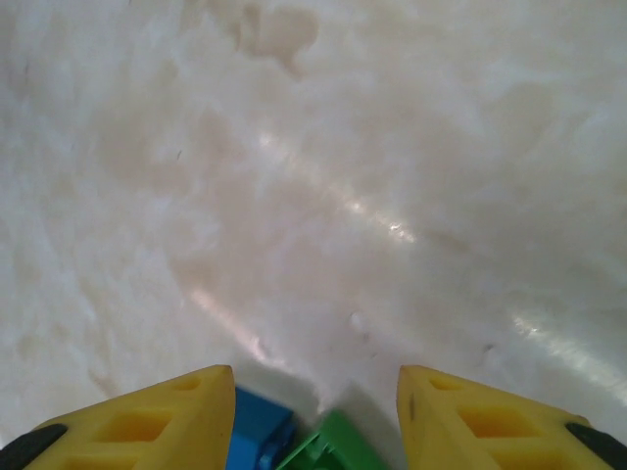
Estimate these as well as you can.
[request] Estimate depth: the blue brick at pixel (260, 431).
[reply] 14.2 centimeters
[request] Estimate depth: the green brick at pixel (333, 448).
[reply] 13.3 centimeters
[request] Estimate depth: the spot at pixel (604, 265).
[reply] 12.8 centimeters
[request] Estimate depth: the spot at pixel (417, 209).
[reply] 14.8 centimeters
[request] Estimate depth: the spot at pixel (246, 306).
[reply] 17.1 centimeters
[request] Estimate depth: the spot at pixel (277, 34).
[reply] 16.8 centimeters
